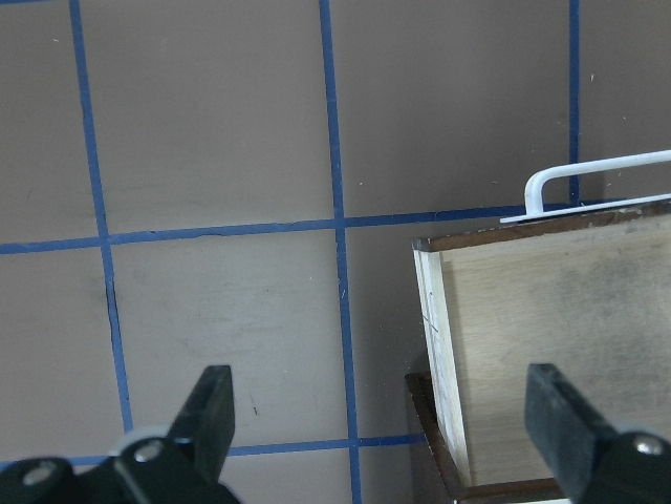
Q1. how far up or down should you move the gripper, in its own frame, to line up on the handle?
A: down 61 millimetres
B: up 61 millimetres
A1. B

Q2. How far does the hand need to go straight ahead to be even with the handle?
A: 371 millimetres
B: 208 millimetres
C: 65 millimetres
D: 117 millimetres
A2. B

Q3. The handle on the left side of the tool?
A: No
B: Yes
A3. A

